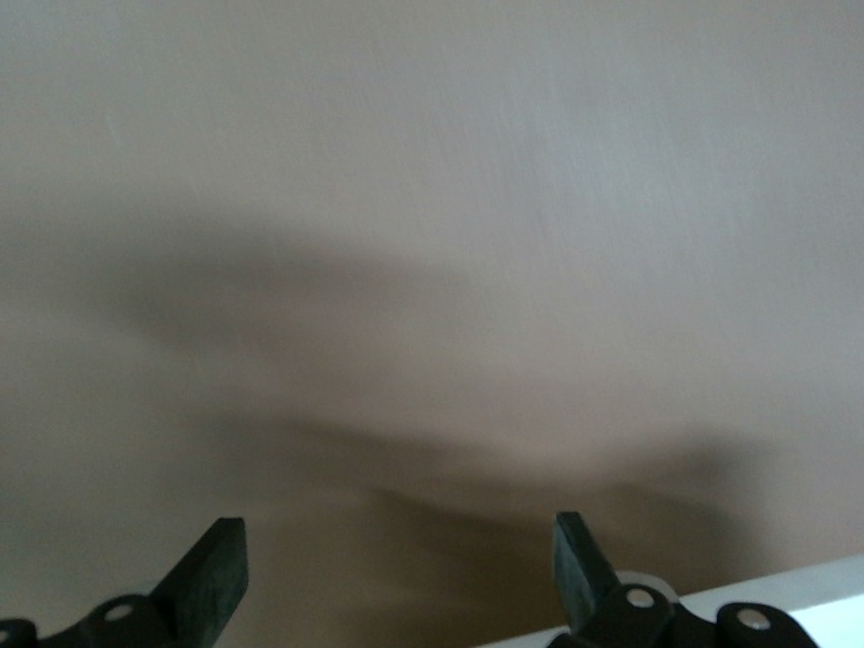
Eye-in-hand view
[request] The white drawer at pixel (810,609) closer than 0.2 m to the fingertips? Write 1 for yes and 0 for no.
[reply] 1
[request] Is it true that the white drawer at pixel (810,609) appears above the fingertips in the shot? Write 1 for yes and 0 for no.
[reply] 0
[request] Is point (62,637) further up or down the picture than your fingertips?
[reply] down
